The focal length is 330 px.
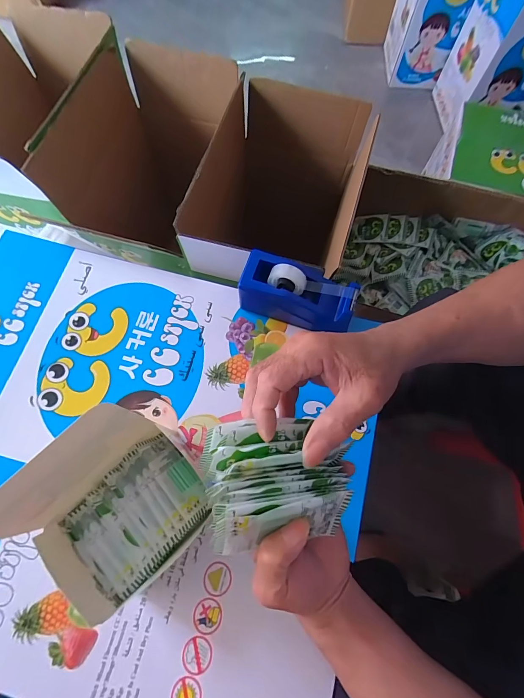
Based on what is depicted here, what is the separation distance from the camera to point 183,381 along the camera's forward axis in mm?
446

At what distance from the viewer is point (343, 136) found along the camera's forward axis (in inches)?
24.62

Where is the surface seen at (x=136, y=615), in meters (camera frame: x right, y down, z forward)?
(-0.136, 0.290, 0.365)

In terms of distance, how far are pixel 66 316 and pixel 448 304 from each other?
0.477 metres

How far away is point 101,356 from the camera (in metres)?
0.455

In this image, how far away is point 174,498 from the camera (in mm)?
353

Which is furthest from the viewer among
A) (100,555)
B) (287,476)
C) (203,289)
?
(203,289)

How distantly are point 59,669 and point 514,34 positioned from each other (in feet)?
5.600

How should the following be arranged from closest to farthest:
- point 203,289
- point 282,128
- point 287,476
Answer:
point 287,476, point 203,289, point 282,128

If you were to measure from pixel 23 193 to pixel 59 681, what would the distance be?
676mm

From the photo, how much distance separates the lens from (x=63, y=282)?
0.486 m

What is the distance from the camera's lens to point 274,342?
46.2 centimetres

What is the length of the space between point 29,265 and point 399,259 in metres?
0.673

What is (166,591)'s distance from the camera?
14.64 inches

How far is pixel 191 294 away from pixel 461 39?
5.042 feet

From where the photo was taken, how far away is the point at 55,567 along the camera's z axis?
310 mm

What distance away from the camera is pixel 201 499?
1.189 ft

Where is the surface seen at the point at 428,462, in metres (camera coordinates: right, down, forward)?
(0.429, 0.291, 0.861)

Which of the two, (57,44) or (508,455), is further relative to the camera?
(57,44)

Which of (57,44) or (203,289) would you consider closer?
(203,289)

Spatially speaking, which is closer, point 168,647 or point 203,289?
point 168,647

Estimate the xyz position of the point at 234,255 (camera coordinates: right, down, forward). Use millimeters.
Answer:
(-37, -128, 458)

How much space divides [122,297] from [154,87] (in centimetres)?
46.0
